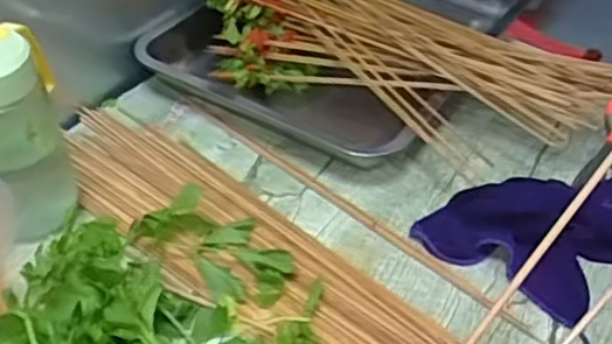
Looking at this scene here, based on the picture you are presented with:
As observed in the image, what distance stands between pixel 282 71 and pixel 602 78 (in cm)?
31.3

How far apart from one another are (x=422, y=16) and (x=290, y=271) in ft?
1.046

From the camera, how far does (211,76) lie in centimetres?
75.1

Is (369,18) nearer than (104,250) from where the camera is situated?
No

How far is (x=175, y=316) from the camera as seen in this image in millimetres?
522

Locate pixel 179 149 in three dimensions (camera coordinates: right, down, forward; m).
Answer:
(-0.115, -0.020, 0.661)

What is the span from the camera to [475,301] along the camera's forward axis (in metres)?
0.547

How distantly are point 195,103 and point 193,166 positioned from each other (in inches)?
3.72

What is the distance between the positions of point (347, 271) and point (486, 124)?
9.55 inches

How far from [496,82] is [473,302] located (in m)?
0.209

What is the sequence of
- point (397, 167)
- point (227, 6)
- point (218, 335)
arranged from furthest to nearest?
point (227, 6) > point (397, 167) > point (218, 335)

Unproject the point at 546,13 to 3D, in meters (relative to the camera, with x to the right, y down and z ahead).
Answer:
(0.891, -0.590, 2.590)

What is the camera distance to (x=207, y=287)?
0.543 metres

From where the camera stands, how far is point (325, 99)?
70.2 cm

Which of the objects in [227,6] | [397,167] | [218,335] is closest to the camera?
[218,335]

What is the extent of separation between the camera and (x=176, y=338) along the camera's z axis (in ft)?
1.687

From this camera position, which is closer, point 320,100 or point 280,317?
point 280,317

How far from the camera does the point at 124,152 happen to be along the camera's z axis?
657 millimetres

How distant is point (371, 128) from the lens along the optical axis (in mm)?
656

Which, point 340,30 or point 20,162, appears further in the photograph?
point 340,30

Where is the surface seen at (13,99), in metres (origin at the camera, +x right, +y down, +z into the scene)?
(-0.199, -0.050, 0.503)

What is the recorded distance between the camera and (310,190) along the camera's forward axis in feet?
2.068

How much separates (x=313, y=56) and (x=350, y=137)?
0.108 metres
